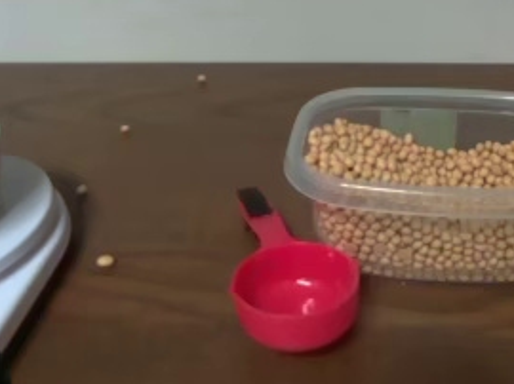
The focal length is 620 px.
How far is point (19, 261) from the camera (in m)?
0.335
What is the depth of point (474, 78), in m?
0.573
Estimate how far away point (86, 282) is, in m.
0.359
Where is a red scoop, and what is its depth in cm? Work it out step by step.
Position in the image: (294, 288)
Edge pixels: (238, 267), (358, 277)
Apparent size = sqrt((358 - 238)^2 + (277 - 267)^2) = 120 px
Actual size: about 6.2 cm
Depth = focal length * actual size / apparent size = 620 * 6.2 / 120 = 32.0 cm
